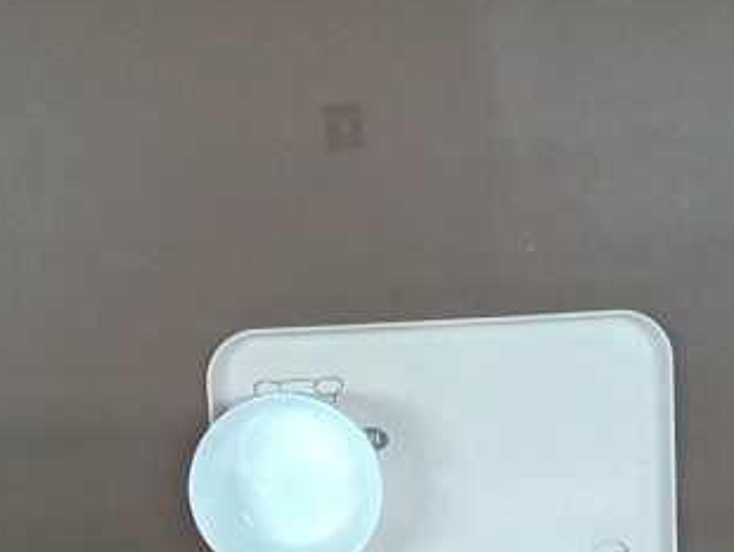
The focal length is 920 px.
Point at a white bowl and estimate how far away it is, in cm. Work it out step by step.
Pixel: (287, 493)
Edge pixels: (190, 488), (382, 488)
Span in the image = 382 − 190 = 192 px
Actual span ≈ 11.9 cm
Depth = focal length × actual span / span in the image = 920 × 11.9 / 192 = 57.0 cm
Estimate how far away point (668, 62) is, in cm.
58.7
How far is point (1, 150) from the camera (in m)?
0.604
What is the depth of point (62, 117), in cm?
60.1
